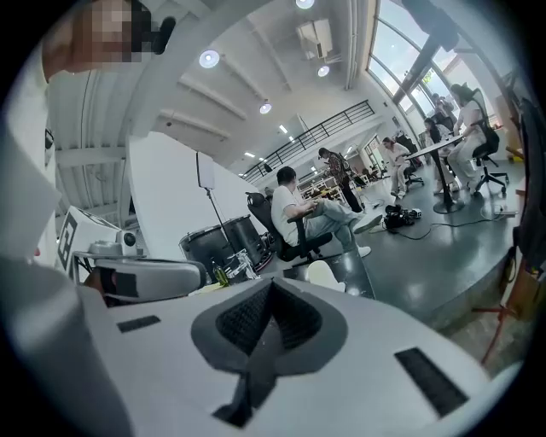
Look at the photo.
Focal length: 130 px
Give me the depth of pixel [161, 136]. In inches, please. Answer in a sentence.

The distance between the lens and pixel [161, 136] is 86.3 inches.

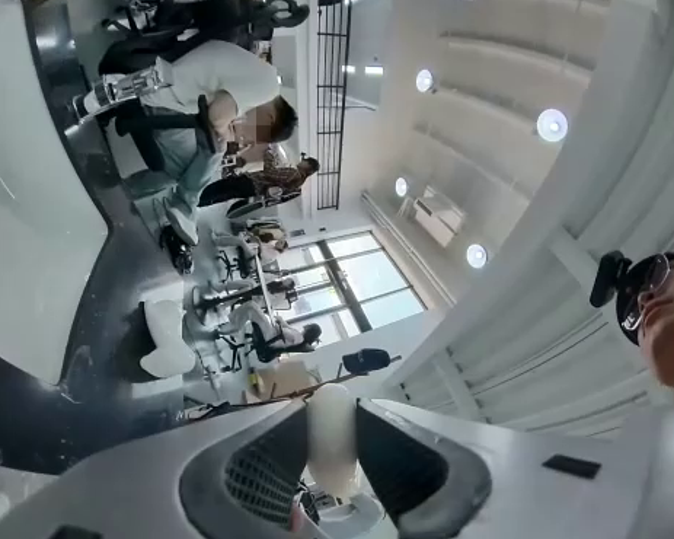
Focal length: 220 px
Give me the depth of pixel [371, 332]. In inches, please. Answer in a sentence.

The distance between the lens and pixel [371, 332] is 189.7 inches.

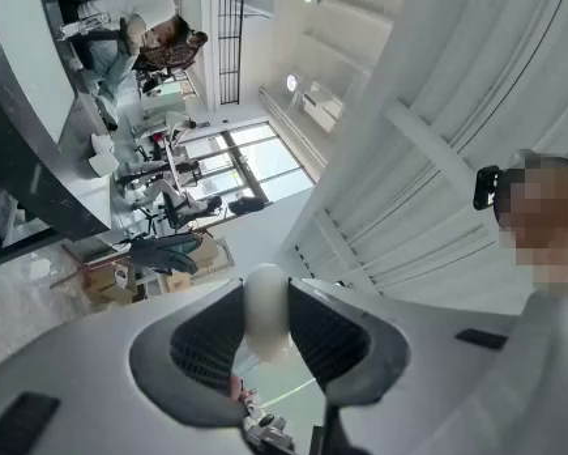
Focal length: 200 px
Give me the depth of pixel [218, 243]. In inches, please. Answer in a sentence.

The distance between the lens and pixel [218, 243] is 179.7 inches.

